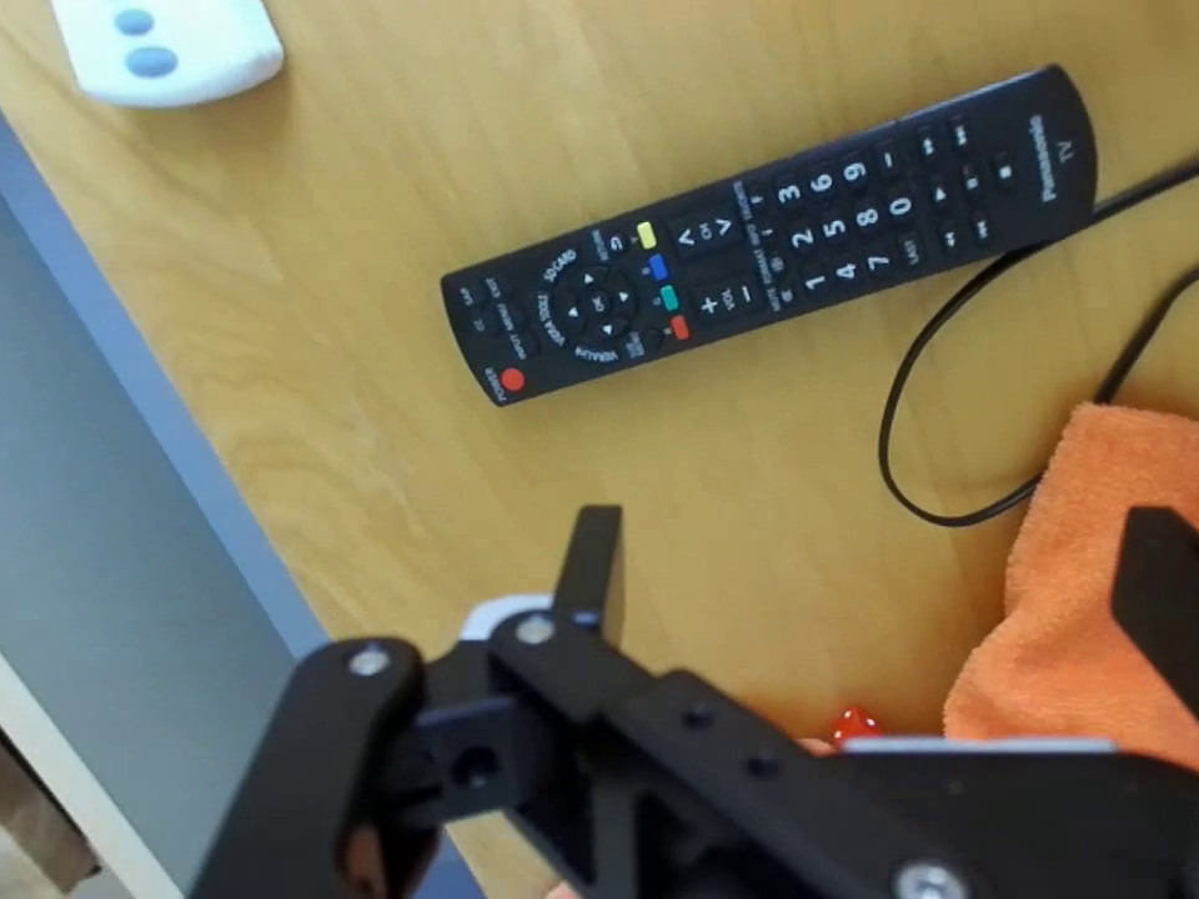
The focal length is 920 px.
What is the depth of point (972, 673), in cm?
33.6
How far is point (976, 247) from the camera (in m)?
0.288
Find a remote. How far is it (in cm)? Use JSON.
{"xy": [957, 185], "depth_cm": 28.1}
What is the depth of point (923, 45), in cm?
29.0
